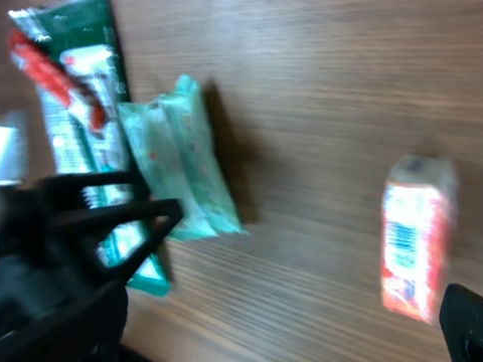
<question>From the fingertips, how would one move along the gripper's axes to arrive at the pale green wipes packet seen at (167, 127)?
[A] right: 90 mm, up: 5 mm, forward: 171 mm
[B] left: 90 mm, up: 5 mm, forward: 171 mm</question>
<answer>B</answer>
